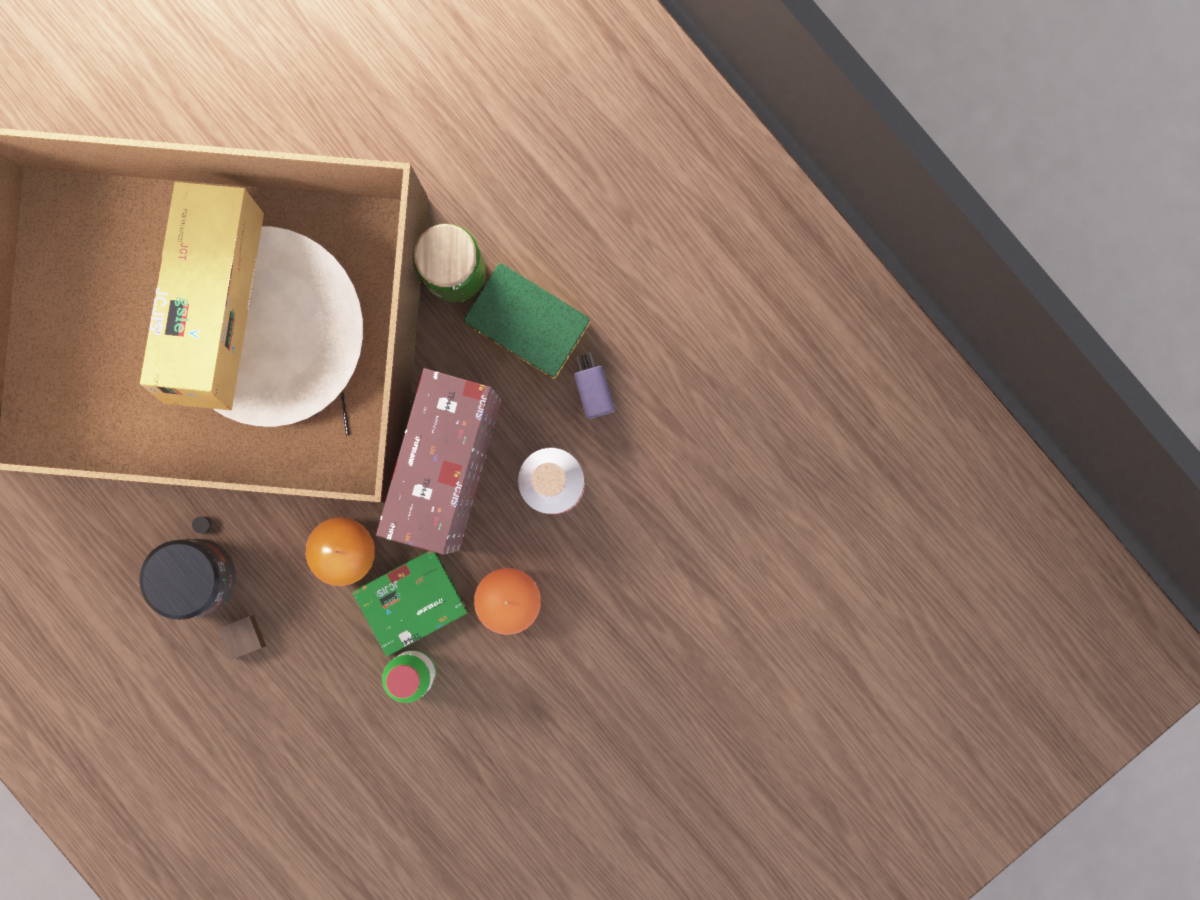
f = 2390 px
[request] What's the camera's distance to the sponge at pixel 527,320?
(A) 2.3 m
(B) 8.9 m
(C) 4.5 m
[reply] (A)
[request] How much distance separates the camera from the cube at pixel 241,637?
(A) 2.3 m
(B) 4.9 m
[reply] (A)
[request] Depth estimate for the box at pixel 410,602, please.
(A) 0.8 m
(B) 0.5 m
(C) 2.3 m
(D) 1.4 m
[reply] (C)
